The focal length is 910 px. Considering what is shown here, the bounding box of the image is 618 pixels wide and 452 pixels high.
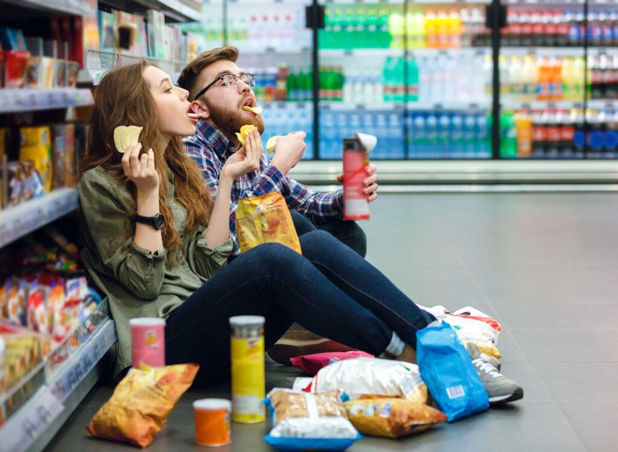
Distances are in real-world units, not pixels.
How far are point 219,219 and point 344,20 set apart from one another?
6220mm

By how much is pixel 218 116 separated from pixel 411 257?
212 centimetres

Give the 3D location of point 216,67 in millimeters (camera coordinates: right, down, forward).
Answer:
(-317, -541, 3121)

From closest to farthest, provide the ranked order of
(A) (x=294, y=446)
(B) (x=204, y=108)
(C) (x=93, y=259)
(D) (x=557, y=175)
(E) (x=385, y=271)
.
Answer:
(A) (x=294, y=446)
(C) (x=93, y=259)
(B) (x=204, y=108)
(E) (x=385, y=271)
(D) (x=557, y=175)

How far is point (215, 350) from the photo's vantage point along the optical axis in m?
2.47

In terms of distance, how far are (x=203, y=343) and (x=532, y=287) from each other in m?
2.19

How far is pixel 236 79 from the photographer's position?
3104mm

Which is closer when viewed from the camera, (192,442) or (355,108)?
(192,442)

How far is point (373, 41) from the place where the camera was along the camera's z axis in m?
8.52

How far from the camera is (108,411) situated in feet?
7.28

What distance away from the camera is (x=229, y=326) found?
241cm

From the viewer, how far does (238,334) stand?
7.39 feet

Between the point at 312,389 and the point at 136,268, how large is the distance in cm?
57

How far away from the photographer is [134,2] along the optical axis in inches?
175

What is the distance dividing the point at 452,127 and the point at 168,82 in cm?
630

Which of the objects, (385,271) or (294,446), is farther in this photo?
(385,271)

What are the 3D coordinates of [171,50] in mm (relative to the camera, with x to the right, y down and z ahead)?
(-778, -991, 5145)

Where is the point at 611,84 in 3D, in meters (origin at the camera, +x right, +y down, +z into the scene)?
(2.83, -1.32, 8.52)

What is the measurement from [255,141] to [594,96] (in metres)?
6.51

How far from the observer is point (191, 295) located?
245 centimetres

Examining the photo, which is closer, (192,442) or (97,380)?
(192,442)

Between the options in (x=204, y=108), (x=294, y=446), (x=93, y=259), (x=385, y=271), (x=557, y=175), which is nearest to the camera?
(x=294, y=446)

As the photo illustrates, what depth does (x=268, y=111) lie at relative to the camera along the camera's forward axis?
28.6ft
